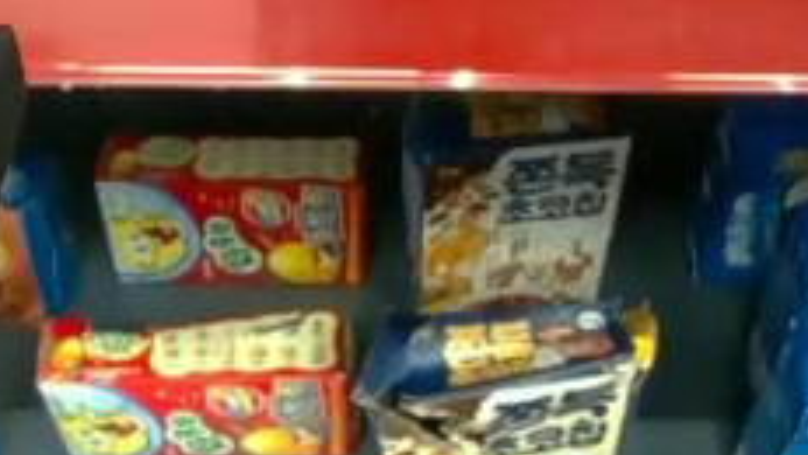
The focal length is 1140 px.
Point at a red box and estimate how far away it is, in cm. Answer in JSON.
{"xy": [229, 208], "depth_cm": 62.2}
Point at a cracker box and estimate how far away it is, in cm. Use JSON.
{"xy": [215, 390], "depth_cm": 55.7}
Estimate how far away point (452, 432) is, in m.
0.472
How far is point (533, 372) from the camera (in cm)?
46.5
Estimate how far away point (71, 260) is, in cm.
65.7
